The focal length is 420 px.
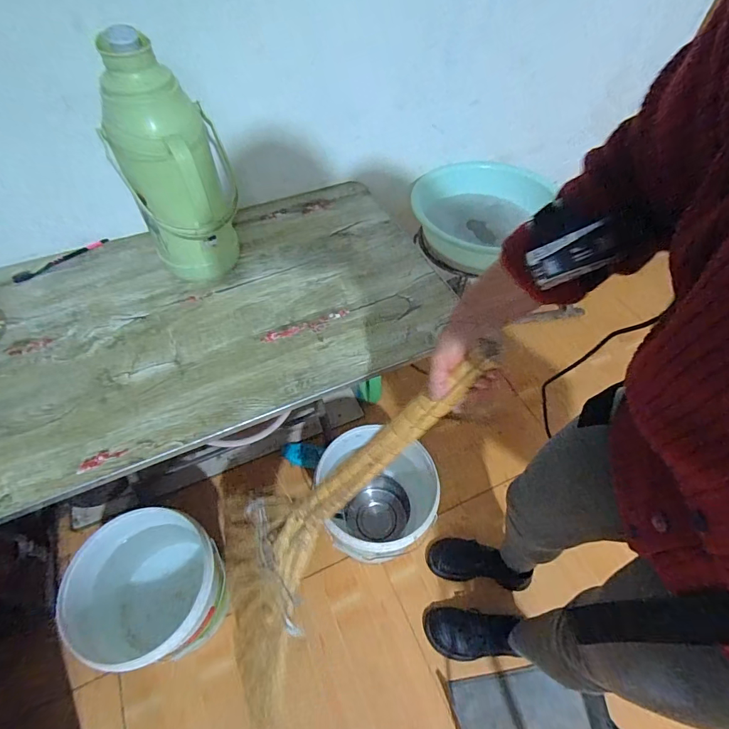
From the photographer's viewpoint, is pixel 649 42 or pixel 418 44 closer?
pixel 418 44

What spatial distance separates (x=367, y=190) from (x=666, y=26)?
951 mm

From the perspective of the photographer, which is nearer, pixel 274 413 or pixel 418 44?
pixel 274 413

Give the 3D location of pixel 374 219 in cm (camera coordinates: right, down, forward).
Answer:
(2.3, -34.1, 98.7)

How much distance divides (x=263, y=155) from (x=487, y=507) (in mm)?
1052

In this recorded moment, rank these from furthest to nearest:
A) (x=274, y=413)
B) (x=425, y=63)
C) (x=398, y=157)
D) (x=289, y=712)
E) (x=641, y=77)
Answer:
(x=641, y=77)
(x=398, y=157)
(x=425, y=63)
(x=289, y=712)
(x=274, y=413)

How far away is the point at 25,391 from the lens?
69.0cm

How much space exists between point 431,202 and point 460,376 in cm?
75.6

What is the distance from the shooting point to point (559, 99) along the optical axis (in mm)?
1201

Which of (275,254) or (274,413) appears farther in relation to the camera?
(275,254)

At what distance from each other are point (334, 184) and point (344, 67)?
0.806ft

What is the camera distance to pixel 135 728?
0.85 meters

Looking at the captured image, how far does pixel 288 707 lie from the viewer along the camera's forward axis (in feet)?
2.82

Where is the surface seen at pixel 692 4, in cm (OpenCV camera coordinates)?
(87.3, -95.8, 111.5)

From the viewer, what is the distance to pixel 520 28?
3.412 feet

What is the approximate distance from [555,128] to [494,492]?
1.07 m

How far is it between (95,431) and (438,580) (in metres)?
0.83

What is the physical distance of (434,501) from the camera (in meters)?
0.90

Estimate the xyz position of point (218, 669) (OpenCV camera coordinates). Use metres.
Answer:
(-0.320, 0.666, 0.917)

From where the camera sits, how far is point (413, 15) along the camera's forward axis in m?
0.88

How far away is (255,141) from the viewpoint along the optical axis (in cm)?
92.9

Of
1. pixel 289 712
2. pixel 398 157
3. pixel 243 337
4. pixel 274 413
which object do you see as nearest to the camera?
pixel 274 413

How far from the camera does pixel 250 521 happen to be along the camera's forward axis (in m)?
0.82
